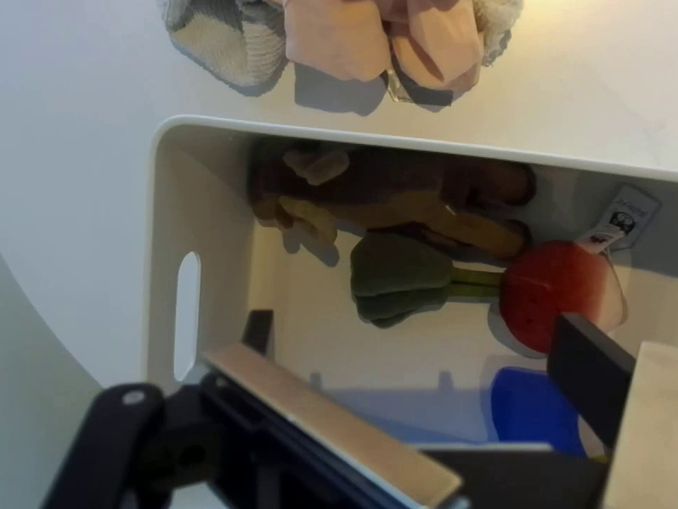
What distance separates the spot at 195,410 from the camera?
10.7 centimetres
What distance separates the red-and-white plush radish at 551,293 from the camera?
35.7 centimetres
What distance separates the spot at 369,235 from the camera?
41.1 centimetres
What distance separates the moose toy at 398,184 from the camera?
34.6 centimetres
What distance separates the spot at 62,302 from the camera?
51.5 centimetres
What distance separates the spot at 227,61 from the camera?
42.4 centimetres
